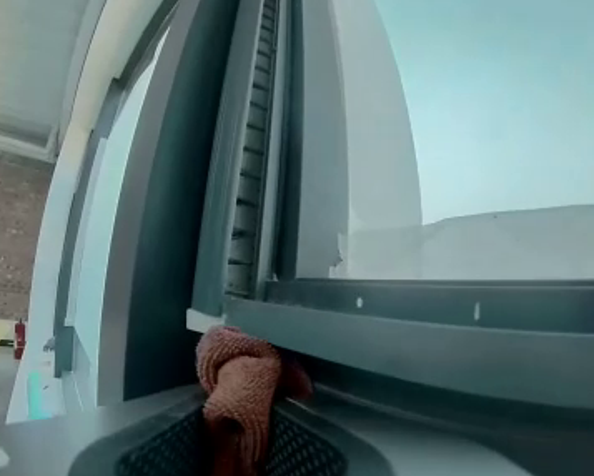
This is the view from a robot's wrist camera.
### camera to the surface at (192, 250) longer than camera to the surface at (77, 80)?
no

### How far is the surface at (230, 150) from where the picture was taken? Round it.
5 inches

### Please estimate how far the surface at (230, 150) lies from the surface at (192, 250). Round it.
2 inches

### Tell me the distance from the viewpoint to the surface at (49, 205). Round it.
65 inches

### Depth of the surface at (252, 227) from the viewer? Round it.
5 inches

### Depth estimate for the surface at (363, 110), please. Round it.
7 inches

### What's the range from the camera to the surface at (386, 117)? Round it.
7 inches

